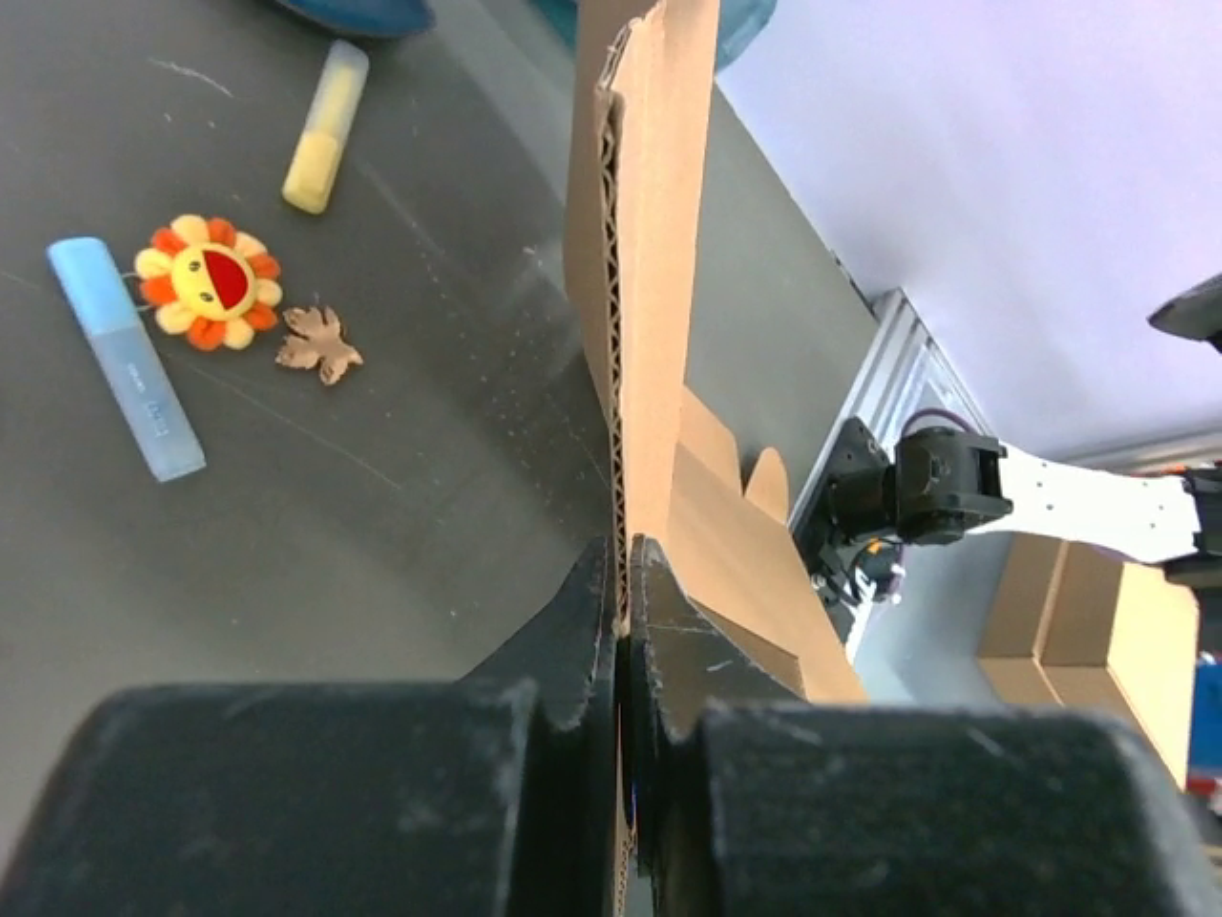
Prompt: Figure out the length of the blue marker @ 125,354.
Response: Roughly 11.9 centimeters.

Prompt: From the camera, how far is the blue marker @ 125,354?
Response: Close to 34.3 centimeters.

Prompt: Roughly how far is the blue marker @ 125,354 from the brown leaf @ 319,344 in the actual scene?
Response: Around 9.6 centimeters.

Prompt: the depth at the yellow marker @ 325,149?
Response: 43.0 centimeters.

